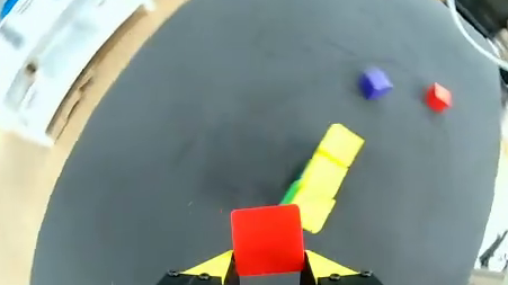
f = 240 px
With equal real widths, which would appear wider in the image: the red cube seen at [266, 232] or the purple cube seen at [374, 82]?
the red cube
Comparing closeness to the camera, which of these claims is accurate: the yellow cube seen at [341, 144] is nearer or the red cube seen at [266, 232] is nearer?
the red cube is nearer
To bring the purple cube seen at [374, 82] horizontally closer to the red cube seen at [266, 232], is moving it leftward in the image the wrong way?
no
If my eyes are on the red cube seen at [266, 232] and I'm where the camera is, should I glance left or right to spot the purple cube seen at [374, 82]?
right
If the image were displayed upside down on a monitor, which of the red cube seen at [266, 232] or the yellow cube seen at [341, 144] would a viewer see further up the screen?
the red cube
